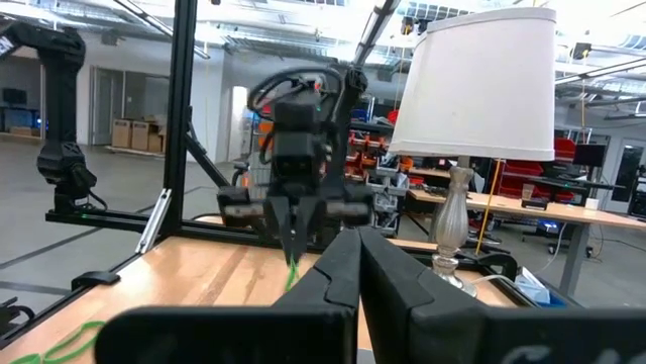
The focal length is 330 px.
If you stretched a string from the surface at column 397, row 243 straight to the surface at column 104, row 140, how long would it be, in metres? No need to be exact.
Just about 5.47m.
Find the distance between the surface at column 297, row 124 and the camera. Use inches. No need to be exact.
Estimated at 15in.
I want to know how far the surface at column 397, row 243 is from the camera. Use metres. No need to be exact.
The surface at column 397, row 243 sits about 0.84m away.
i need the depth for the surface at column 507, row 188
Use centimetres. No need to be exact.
Depth: 343cm.
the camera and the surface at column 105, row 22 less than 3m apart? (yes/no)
no
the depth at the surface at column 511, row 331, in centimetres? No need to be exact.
Approximately 3cm.
